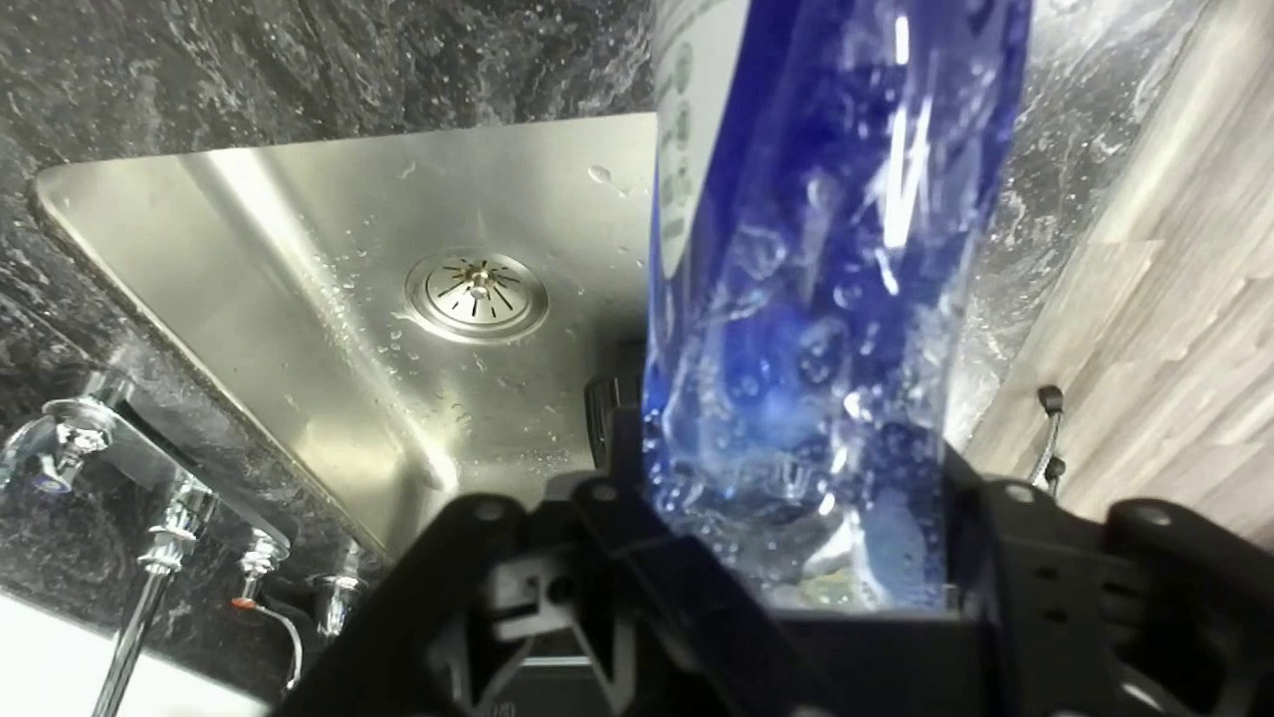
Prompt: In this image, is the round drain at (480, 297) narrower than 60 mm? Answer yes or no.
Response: no

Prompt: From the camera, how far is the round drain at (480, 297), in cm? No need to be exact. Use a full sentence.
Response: In camera coordinates, the round drain at (480, 297) has a depth of 60 cm.

